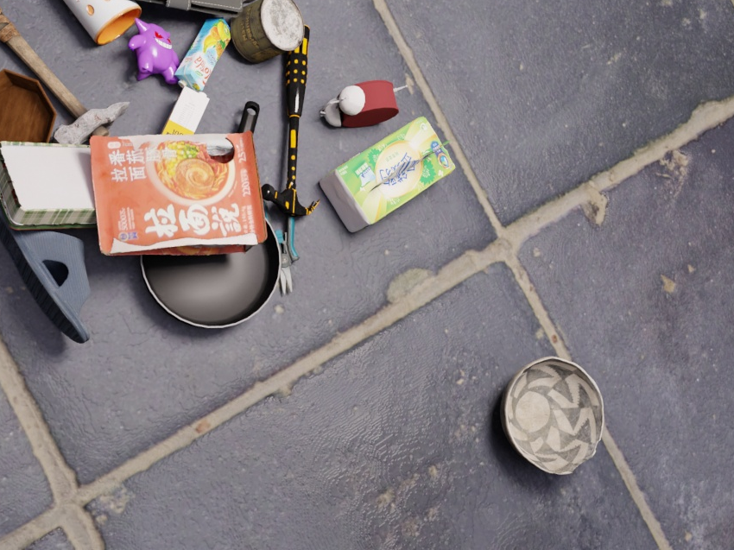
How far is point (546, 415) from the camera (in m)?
1.226
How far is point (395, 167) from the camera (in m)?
1.164
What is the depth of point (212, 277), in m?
1.143
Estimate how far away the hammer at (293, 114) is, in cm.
123.0
